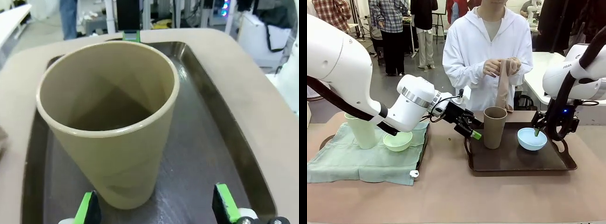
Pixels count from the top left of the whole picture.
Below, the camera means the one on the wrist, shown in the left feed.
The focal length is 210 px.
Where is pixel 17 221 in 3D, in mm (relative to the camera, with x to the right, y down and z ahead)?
(-161, 132, 201)

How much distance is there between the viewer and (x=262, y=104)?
0.347 m

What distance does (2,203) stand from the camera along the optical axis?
21.4 centimetres

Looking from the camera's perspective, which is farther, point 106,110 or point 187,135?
point 187,135

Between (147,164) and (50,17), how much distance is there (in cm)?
360.7

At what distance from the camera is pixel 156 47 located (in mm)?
433

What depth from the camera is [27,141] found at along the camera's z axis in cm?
28.4

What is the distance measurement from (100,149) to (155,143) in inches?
1.37

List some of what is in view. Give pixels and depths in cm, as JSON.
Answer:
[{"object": "cup", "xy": [108, 120], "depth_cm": 20.6}]

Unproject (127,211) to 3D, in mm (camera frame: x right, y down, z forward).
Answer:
(-24, 111, 220)

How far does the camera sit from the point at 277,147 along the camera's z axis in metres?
0.286

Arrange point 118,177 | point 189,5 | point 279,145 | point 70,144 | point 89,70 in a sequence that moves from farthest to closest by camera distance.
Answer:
point 189,5 → point 279,145 → point 89,70 → point 118,177 → point 70,144

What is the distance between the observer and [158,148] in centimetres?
13.5

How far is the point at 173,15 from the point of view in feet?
5.742

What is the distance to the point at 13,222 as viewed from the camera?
0.199 m

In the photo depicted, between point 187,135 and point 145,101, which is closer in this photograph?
point 145,101

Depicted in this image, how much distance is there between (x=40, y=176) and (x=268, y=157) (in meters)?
0.315

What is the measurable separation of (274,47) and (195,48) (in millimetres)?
1856
